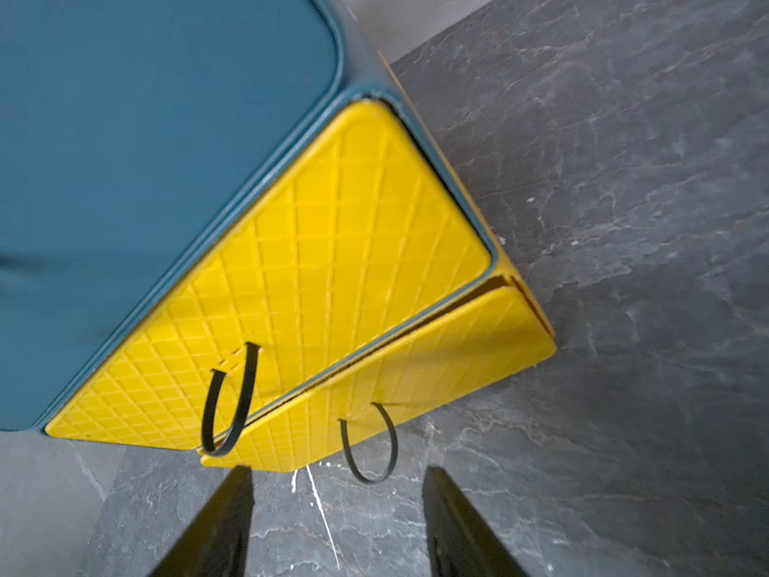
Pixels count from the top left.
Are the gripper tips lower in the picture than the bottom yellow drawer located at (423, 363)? Yes.
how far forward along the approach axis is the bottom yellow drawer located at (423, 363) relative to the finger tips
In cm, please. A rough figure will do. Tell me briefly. About 5 cm.
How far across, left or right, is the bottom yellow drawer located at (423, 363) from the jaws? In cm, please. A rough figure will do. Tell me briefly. From here, 3 cm right.
